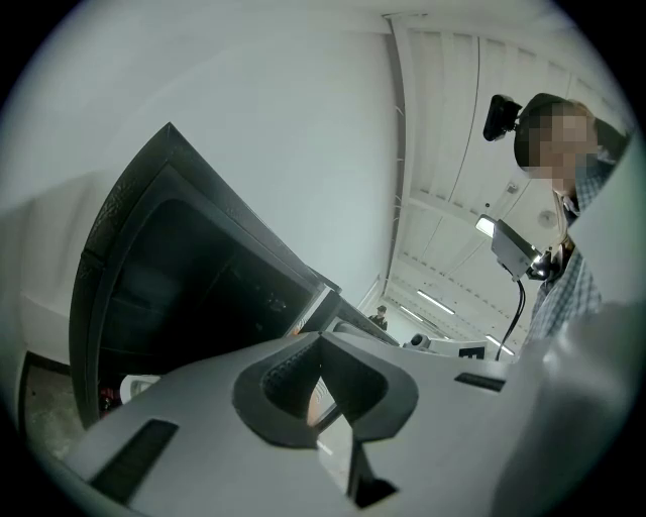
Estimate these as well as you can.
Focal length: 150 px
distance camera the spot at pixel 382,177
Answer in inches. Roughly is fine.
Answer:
59
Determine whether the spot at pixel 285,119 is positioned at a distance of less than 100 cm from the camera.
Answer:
yes
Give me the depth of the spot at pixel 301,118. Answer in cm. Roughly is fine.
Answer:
56
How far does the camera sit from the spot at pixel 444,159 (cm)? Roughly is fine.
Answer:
136
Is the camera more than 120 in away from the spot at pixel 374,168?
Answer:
no
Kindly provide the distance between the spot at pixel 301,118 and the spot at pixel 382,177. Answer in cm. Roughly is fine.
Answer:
121
